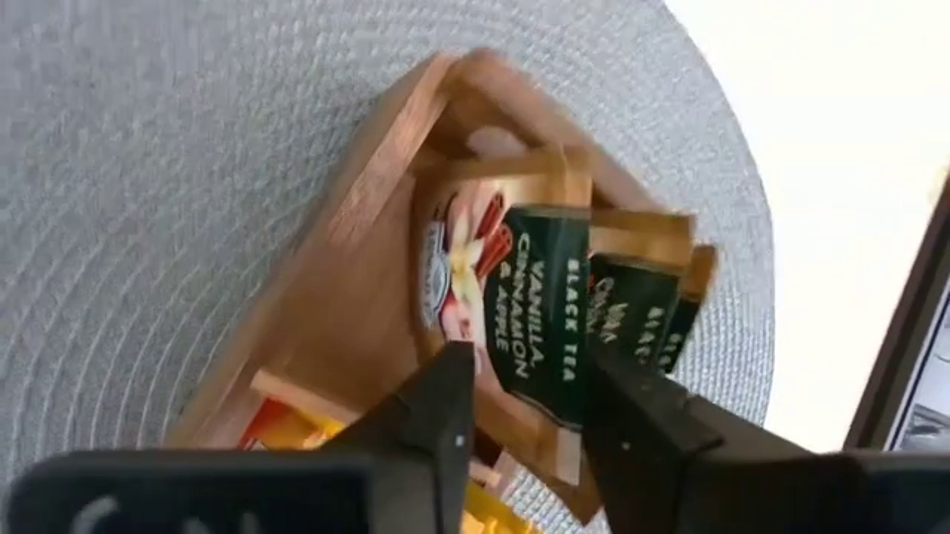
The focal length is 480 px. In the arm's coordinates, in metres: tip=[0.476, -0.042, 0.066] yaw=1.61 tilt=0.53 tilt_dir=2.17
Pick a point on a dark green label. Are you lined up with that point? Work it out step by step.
Dark green label: pixel (512, 282)
Where the gripper would land: (523, 349)
Gap right in the picture ≈ -0.007 m
Gap up in the picture ≈ 0.016 m
Picture right, in the arm's axes = (cos(yaw), sin(yaw)) = (cos(1.61), sin(1.61)) = (-0.039, 0.999)
Picture up, in the arm's axes = (-sin(yaw), cos(yaw)) = (-0.999, -0.039)
Move = gap right × picture right + gap up × picture up = -0.007 × (-0.039, 0.999) + 0.016 × (-0.999, -0.039) = (-0.016, -0.008) m
Target = tip + move = (0.476, -0.042) + (-0.016, -0.008) = (0.460, -0.050) m
Length of the move = √((-0.016)² + (-0.008)²) = 0.018 m
Lined up (within 0.02 m)? 0.018 < 0.02, so yes
